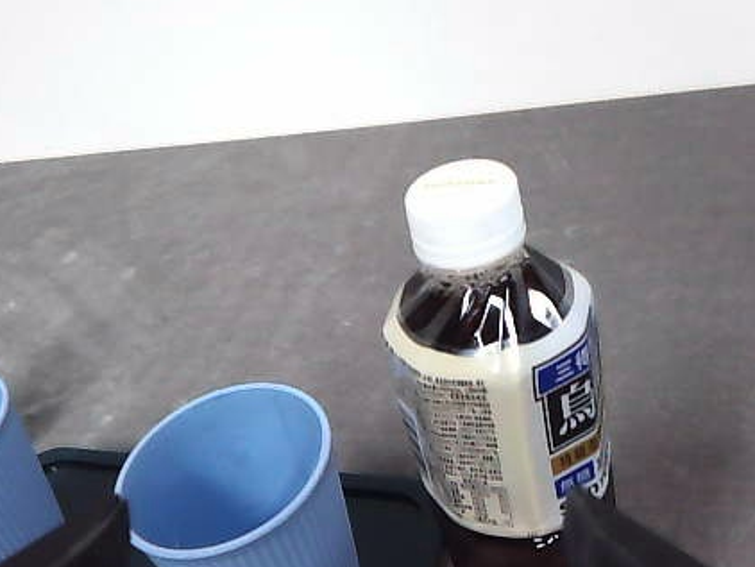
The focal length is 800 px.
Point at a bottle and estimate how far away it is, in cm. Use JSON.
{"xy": [492, 328], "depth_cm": 21.2}
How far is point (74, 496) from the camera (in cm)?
45.1
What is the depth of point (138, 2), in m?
0.718
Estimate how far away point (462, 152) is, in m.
0.657
